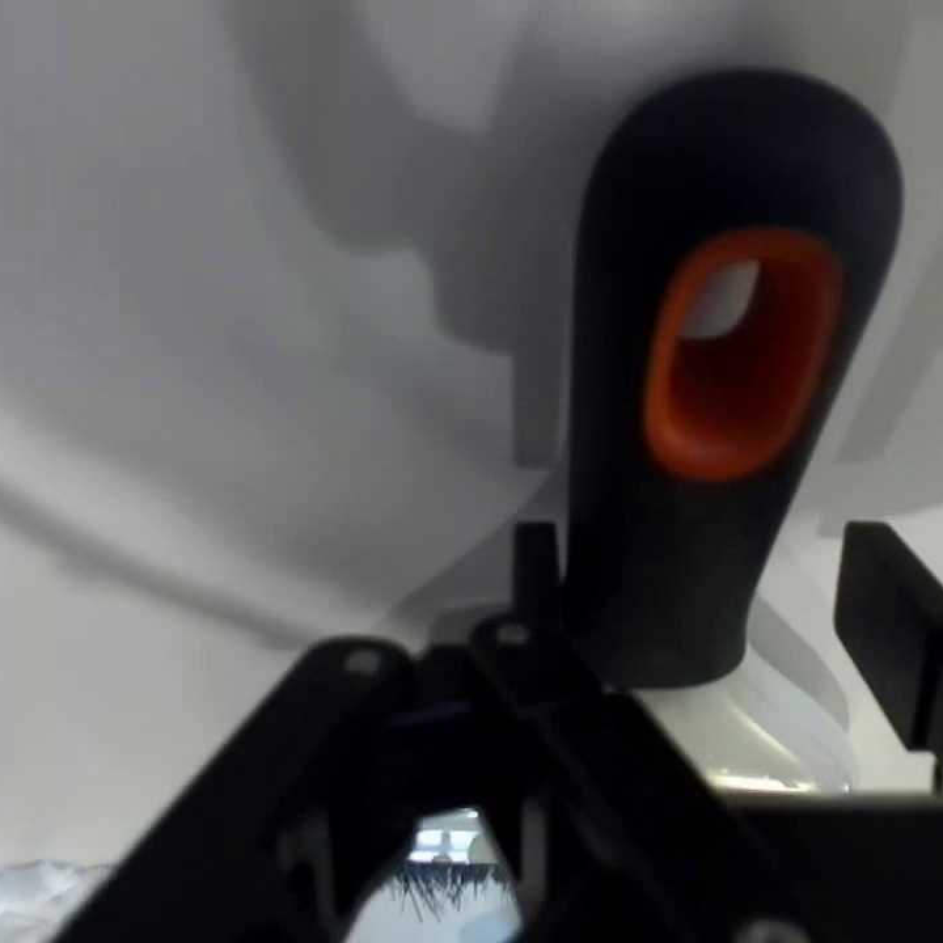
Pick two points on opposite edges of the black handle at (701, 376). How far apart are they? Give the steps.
Actual size ≈ 3.5 cm
Opposite edges: (574, 329), (822, 422)
Size in the image = sqrt((822 - 574)^2 + (422 - 329)^2) = 265 px
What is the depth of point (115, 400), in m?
0.15
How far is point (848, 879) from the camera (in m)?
0.09
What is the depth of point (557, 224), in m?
0.12
